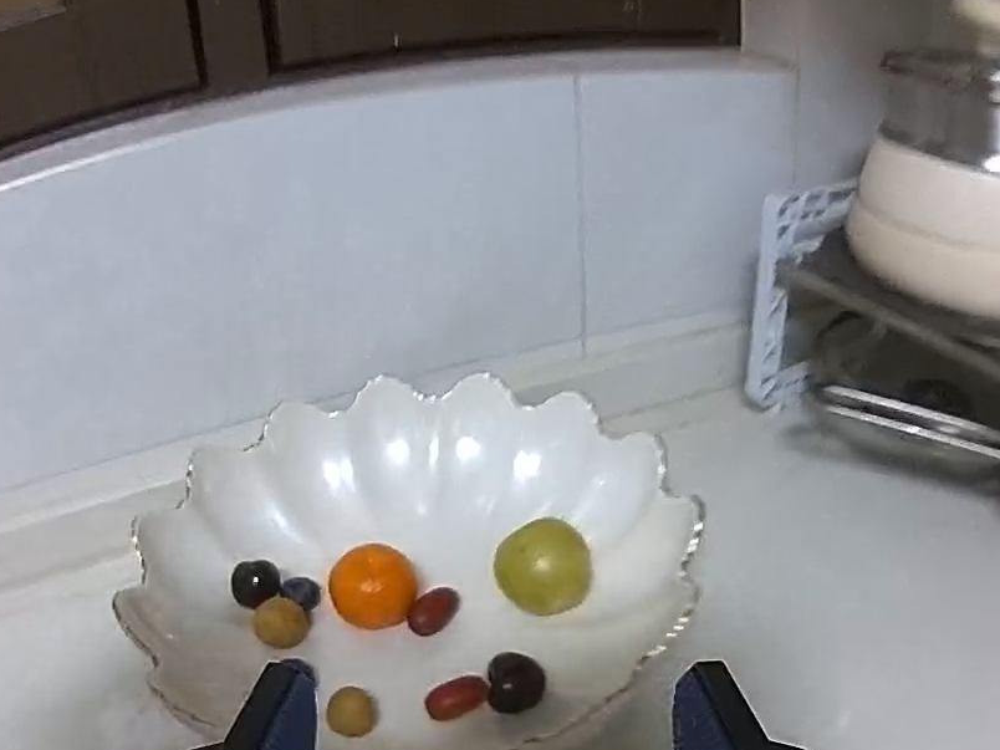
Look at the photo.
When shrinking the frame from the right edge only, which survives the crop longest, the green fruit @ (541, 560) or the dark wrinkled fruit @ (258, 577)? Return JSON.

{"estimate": "the dark wrinkled fruit"}

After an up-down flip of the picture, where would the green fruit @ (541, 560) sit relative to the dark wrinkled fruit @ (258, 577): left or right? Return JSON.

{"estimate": "right"}

